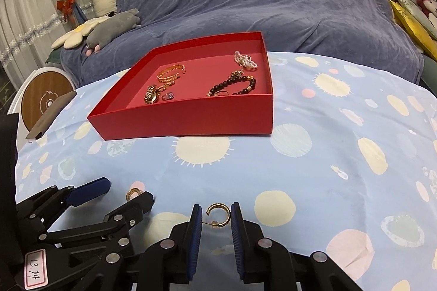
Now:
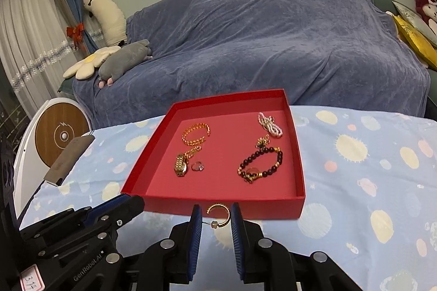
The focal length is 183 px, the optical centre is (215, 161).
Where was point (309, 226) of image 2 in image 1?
[285, 144]
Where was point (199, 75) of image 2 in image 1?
[185, 37]
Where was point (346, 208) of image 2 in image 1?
[328, 131]
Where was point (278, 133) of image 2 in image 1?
[252, 66]
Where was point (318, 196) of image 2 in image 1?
[295, 118]
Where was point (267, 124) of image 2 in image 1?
[243, 59]
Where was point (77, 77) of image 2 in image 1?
[65, 46]
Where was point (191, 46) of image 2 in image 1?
[180, 13]
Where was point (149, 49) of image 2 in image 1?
[138, 18]
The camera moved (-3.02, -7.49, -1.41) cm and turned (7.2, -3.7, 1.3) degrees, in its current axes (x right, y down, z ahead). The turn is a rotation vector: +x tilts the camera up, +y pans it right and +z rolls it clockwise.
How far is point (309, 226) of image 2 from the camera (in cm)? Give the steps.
In image 1: (285, 144)
Lens distortion: too large to triangulate
Estimated depth ≈ 18.7 cm
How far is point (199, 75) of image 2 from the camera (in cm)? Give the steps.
In image 1: (185, 37)
Lens distortion: too large to triangulate
Estimated depth ≈ 75.7 cm
